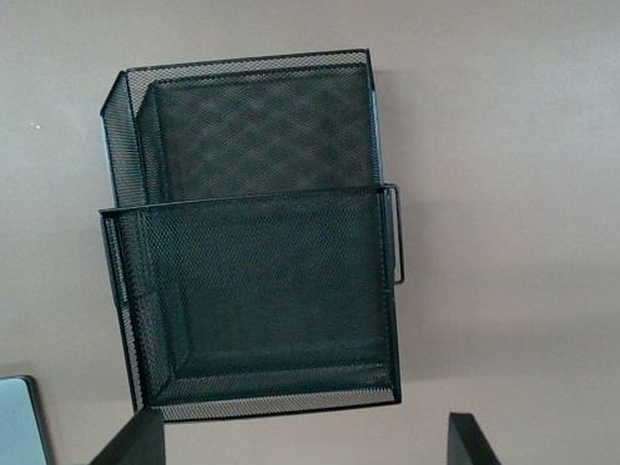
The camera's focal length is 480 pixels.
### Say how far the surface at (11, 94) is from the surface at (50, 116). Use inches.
They're about 1.9 inches apart.

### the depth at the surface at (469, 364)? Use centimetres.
I'd say 57.7 centimetres.

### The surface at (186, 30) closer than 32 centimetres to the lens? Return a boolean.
False

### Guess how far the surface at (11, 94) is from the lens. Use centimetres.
Looks like 57.2 centimetres.

